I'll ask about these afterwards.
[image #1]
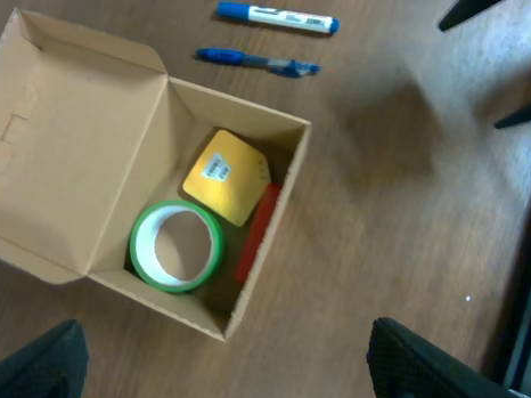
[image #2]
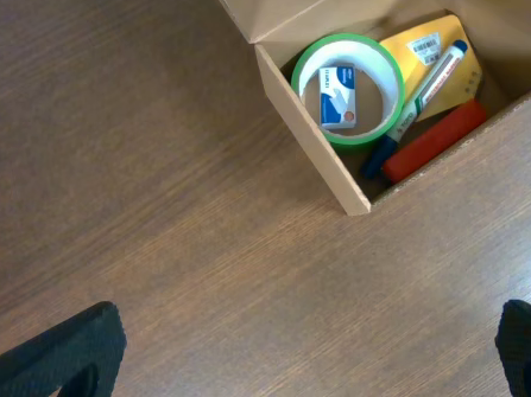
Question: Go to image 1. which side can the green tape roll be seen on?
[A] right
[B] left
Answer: [B] left

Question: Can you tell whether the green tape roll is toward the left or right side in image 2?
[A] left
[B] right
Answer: [B] right

